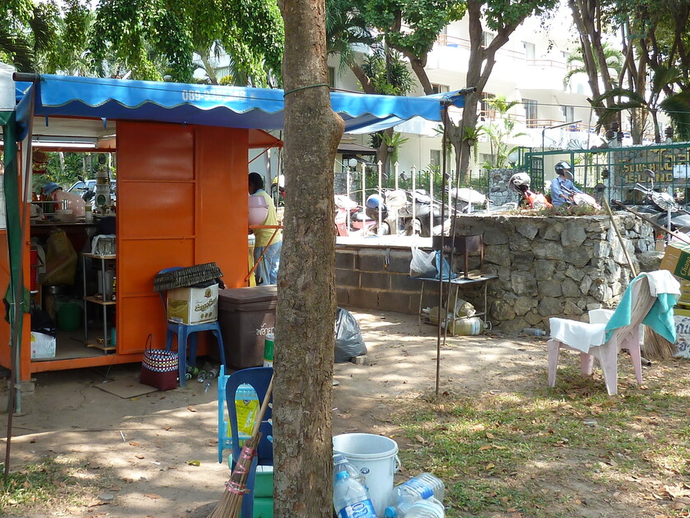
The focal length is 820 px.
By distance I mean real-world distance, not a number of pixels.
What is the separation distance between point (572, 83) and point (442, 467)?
45465 mm

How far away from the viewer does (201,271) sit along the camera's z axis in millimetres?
7128

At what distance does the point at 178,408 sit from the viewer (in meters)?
6.35

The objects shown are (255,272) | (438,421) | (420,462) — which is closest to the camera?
(420,462)

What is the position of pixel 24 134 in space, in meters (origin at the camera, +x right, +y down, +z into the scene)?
(-2.22, -0.86, 5.47)

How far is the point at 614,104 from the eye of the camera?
71.8 ft

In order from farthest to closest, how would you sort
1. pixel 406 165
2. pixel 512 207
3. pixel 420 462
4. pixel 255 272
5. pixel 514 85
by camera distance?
1. pixel 514 85
2. pixel 406 165
3. pixel 512 207
4. pixel 255 272
5. pixel 420 462

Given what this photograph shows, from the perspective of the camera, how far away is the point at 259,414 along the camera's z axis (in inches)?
134

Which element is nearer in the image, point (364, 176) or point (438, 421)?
point (438, 421)

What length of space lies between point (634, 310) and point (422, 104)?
2.44 m

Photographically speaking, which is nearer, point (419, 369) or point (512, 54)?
point (419, 369)

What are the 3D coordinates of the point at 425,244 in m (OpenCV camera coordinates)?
(1.06, -0.20, 11.24)

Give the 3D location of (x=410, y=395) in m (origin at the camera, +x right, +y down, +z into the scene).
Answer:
(0.53, 1.12, 6.91)

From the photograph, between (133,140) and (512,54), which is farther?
(512,54)

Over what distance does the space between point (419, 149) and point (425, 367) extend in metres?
29.5

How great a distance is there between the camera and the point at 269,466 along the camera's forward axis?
3836mm

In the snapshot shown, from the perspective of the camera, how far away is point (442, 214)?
25.0ft

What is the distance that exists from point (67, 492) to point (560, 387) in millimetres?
4249

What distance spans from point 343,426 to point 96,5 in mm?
9206

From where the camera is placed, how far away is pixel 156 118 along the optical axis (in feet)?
22.9

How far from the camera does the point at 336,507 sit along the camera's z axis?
3.75 meters

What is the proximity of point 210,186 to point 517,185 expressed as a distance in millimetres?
4650

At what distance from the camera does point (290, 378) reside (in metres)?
3.28
